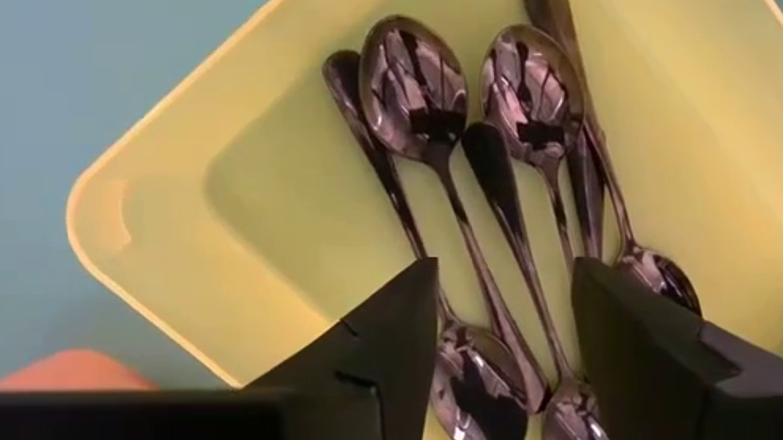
1. Suppose someone pokes the yellow tray at (236,231) so it slides right in the picture; does it go toward the centre or away from the centre of the frame?
toward the centre
2. When the dark-handled spoon at (641,262) is dragged toward the photo's centre, which side of it leads, right or left?
left
3. Drag the dark-handled spoon at (641,262) horizontally toward the nearest side edge of the frame. Which of its sides is at the back, left or right?
left
